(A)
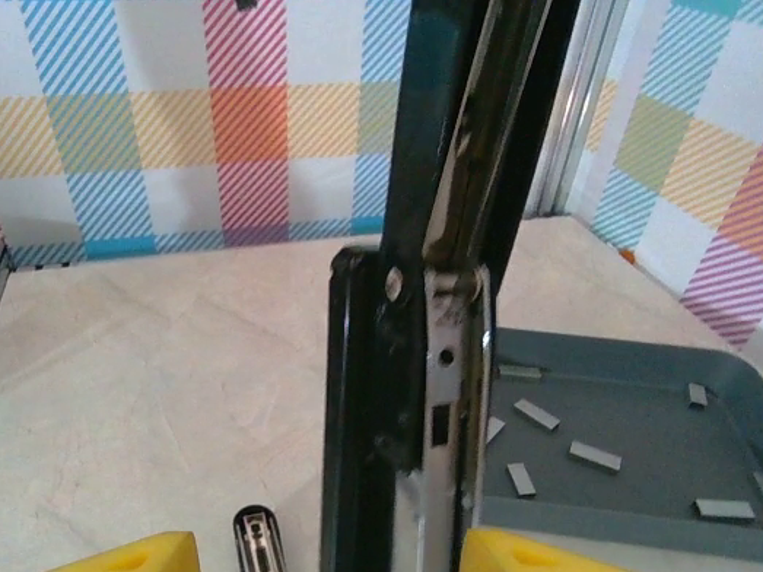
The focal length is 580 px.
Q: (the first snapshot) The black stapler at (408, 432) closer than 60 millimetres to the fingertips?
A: Yes.
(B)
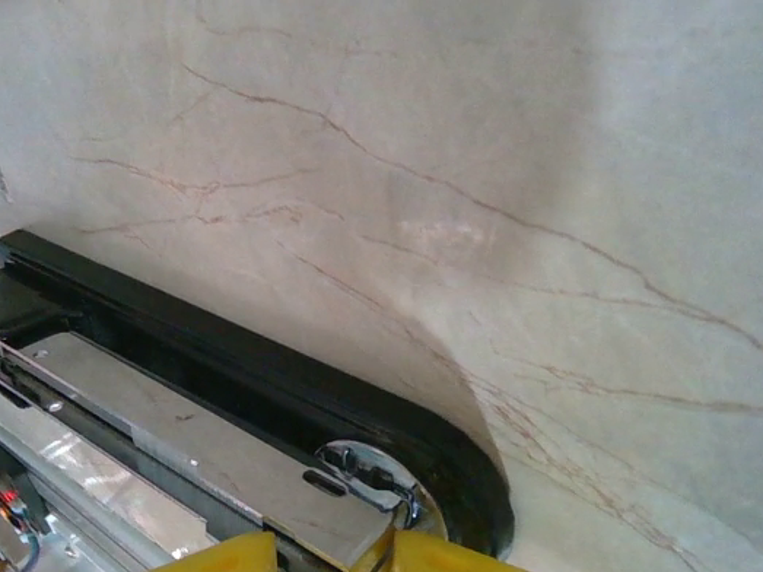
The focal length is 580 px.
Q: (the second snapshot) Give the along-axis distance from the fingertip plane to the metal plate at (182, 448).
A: Roughly 16 millimetres.
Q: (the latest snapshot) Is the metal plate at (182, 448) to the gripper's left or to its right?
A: Left.
